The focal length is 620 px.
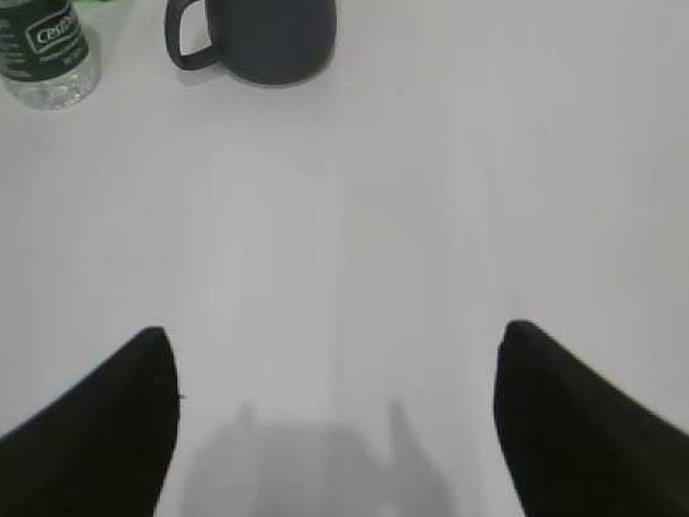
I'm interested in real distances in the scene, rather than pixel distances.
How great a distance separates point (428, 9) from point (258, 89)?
0.154 metres

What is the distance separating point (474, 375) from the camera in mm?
306

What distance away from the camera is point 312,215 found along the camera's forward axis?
36.0 centimetres

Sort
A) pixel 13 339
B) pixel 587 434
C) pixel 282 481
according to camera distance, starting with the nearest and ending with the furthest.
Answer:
1. pixel 587 434
2. pixel 282 481
3. pixel 13 339

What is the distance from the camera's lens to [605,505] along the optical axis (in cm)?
7.9

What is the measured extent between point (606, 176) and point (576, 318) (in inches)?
4.12

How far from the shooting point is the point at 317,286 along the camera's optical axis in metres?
0.334

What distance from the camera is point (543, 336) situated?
11.1cm

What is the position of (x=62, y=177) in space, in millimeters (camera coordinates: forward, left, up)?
(375, 170, 49)

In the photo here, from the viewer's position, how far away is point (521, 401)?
10.8 cm

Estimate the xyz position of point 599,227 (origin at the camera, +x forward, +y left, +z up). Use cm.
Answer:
(35.6, -14.6, 1.8)

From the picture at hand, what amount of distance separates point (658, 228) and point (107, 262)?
1.021 ft

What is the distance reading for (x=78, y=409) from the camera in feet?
0.289

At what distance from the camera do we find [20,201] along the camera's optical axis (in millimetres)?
365

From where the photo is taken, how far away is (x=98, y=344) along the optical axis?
315 millimetres

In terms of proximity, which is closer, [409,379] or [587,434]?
[587,434]

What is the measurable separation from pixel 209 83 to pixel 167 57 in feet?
0.143

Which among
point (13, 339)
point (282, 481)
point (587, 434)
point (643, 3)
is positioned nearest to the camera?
point (587, 434)

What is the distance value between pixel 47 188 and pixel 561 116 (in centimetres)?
32.6

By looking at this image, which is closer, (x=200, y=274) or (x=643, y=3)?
(x=200, y=274)

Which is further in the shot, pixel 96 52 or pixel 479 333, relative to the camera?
pixel 96 52

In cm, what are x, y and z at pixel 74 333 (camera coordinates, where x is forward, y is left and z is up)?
(31.8, 13.7, -3.8)

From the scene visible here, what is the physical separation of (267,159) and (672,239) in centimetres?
24.2
